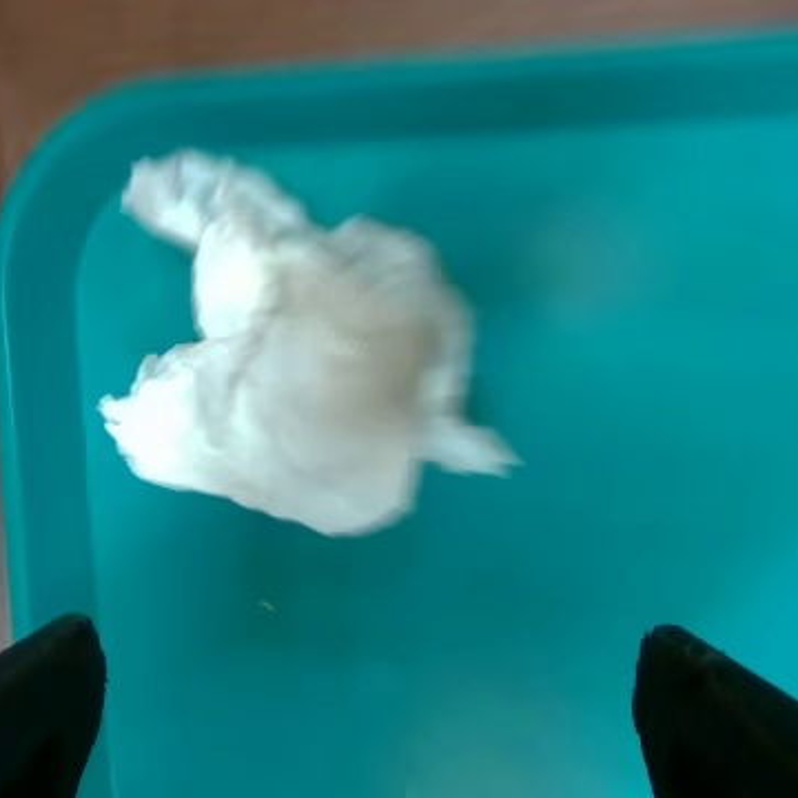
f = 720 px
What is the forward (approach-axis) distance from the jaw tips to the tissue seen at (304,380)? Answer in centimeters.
7
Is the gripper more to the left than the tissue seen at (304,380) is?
no
